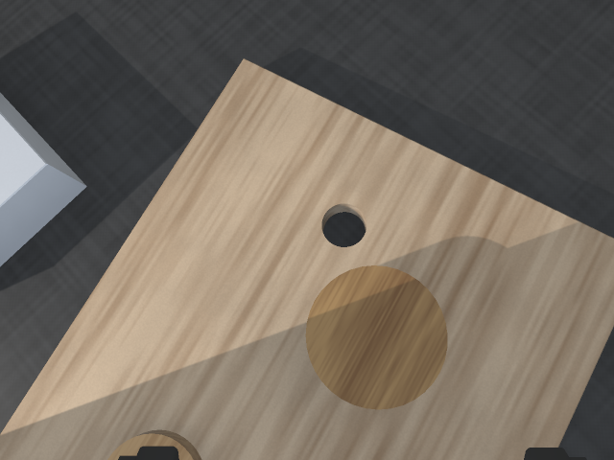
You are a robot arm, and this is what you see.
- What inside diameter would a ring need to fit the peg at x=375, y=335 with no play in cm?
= 5.1
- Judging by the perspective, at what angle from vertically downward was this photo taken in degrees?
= 13
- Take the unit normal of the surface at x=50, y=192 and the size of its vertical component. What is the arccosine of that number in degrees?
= 90
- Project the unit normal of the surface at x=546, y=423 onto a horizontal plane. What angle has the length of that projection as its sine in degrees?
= 0
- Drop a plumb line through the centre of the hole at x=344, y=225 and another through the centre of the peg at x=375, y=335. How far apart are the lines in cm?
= 4.7
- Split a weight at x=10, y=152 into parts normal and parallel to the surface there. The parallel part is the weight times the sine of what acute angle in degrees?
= 0
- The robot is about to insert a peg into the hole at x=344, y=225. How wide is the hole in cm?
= 1.9
